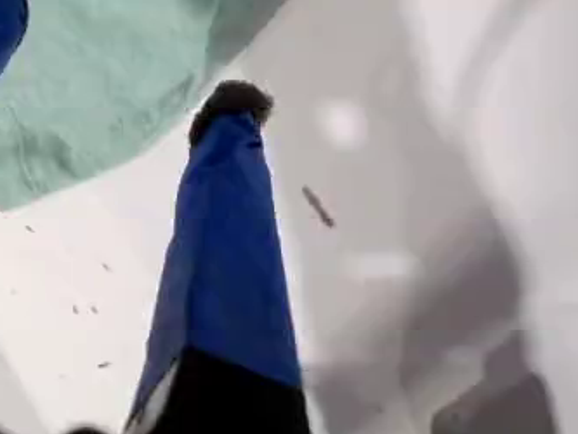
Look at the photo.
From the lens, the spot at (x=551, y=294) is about 26.9 centimetres away.
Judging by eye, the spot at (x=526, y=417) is 29.1 centimetres from the camera.
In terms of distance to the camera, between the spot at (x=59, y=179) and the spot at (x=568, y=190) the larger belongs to the spot at (x=59, y=179).
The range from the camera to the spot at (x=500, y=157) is 25.4 centimetres.
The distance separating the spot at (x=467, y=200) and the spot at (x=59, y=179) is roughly 14.0 centimetres.
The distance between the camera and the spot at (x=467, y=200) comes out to 26.3 centimetres.
